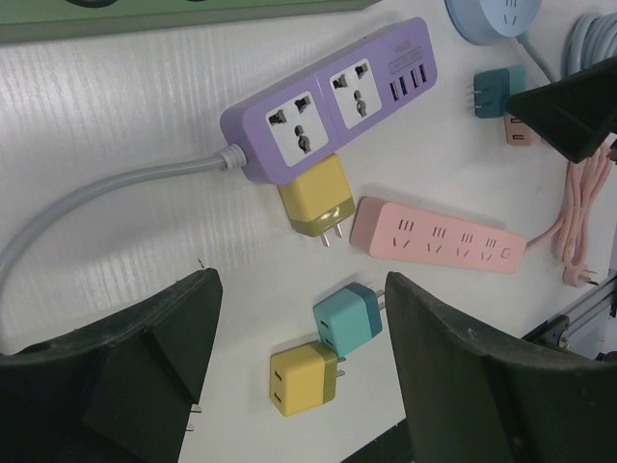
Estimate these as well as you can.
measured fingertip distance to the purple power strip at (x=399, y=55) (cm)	18
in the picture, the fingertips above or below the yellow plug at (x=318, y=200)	below
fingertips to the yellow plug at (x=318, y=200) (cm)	10
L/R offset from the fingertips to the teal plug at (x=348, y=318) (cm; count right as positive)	3
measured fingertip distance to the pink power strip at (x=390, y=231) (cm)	15
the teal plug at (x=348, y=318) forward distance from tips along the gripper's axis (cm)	5
